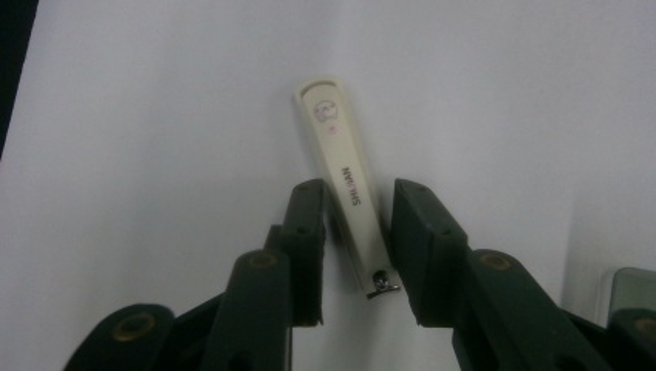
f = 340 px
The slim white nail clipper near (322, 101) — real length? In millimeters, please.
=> 71 millimeters
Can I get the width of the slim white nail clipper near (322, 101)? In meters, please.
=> 0.011 meters
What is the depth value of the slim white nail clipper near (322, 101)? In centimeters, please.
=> 10.9 centimeters
